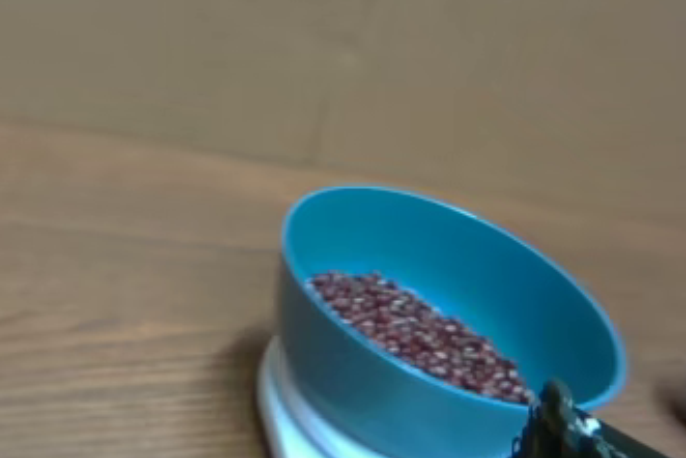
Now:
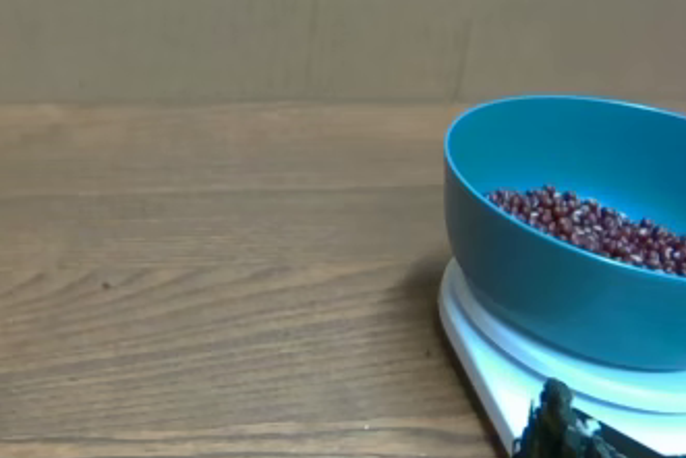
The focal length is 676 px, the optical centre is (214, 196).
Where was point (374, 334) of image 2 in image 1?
[190, 402]
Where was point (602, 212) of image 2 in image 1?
[418, 304]
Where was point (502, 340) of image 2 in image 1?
[309, 425]
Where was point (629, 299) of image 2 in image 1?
[422, 407]
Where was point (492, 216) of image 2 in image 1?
[313, 309]
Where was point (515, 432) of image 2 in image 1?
out of view
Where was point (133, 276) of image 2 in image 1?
out of view
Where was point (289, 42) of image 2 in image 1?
[158, 84]
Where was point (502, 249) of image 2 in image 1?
[318, 342]
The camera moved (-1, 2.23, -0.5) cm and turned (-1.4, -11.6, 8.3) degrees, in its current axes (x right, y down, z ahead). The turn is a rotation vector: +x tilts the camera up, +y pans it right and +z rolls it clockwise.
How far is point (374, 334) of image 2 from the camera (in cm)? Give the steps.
Same point in image 1: (190, 402)
Lens distortion: small
With the camera's turn undone = (190, 402) rotated by (1.4, 11.6, -8.3) degrees = (357, 379)
Shift in y = 379 - 334 = 45 px
Pixels from centre = 379 - 196 = 183 px
Depth = (focal length * move down - pixels from centre * move ahead) / shift = (676 * 2.23 - 183 * (-0.5)) / 45 = (1507.48 - (-91.5)) / 45 = 1598.98 / 45 = 35.5 cm
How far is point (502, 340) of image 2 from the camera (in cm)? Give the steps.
Same point in image 1: (309, 425)
Lens distortion: small
With the camera's turn undone = (309, 425) rotated by (1.4, 11.6, -8.3) degrees = (486, 392)
Shift in y = 392 - 340 = 52 px
Pixels from centre = 392 - 196 = 196 px
Depth = (focal length * move down - pixels from centre * move ahead) / shift = (676 * 2.23 - 196 * (-0.5)) / 52 = (1507.48 - (-98)) / 52 = 1605.48 / 52 = 30.9 cm
